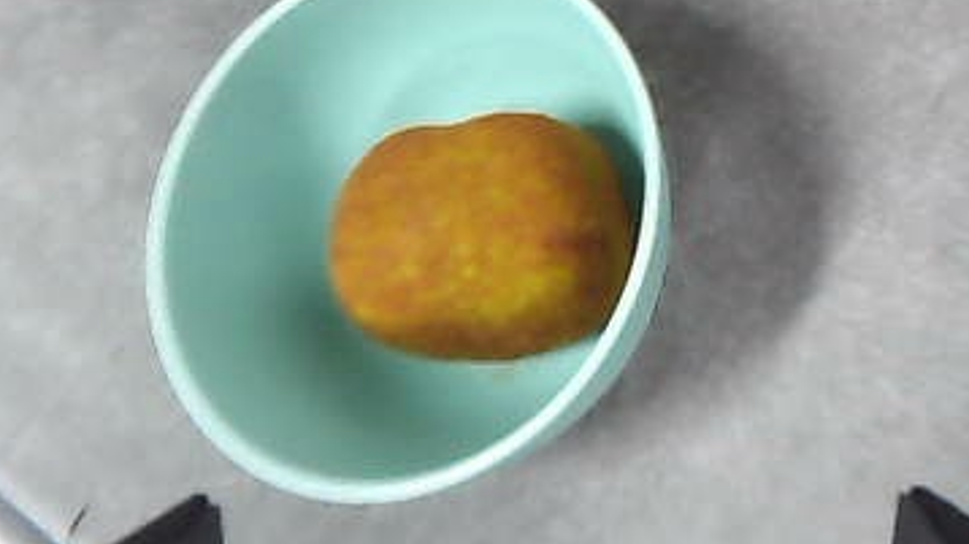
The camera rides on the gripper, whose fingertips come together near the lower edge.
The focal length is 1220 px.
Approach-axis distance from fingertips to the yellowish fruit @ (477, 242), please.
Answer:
The yellowish fruit @ (477, 242) is 13.5 centimeters ahead.
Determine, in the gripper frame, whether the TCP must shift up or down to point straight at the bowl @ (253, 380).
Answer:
In the tool frame, the vertical direction toward the bowl @ (253, 380) is down.
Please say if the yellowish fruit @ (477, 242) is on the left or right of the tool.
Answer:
Looks like left.
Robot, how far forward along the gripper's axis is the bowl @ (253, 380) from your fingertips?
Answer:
Looks like 14.6 centimeters.
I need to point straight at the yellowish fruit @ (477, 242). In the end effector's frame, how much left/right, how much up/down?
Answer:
It's 1.7 centimeters left and 2.1 centimeters down in the gripper's frame.
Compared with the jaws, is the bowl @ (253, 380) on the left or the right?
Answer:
Going by the photo, left.
